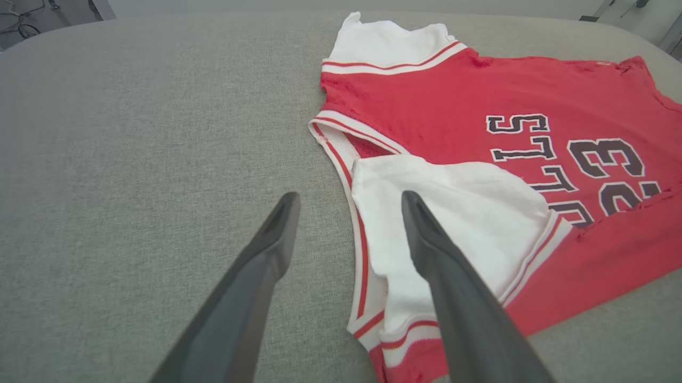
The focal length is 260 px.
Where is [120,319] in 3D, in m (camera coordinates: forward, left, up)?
(0.139, 0.123, -0.078)

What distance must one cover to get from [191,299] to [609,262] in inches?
11.07

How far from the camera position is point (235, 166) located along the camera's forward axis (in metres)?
0.191

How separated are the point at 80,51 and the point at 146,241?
26.0 centimetres

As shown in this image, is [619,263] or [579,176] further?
[579,176]

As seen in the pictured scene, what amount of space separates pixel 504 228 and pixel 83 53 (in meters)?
0.427

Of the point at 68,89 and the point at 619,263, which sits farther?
the point at 68,89

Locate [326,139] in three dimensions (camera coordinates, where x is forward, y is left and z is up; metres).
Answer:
(0.208, 0.011, 0.034)

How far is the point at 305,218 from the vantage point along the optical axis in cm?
17.6

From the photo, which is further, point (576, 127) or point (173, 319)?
point (576, 127)

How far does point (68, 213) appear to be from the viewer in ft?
0.536

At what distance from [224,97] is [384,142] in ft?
0.478

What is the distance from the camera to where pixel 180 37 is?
0.282 meters

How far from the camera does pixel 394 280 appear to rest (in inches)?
5.58

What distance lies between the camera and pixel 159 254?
15.7cm

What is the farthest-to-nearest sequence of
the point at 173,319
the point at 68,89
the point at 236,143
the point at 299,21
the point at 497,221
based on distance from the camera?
the point at 299,21 → the point at 68,89 → the point at 236,143 → the point at 497,221 → the point at 173,319

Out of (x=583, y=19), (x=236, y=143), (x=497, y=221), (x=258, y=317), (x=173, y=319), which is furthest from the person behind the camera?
(x=583, y=19)

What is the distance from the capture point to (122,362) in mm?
130

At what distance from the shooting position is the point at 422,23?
1.150 feet

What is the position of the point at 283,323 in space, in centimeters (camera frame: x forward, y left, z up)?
(14.7, 3.3, -8.1)

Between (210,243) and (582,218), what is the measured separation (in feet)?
0.894

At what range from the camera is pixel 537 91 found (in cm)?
26.4

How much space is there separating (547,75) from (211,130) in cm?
35.4
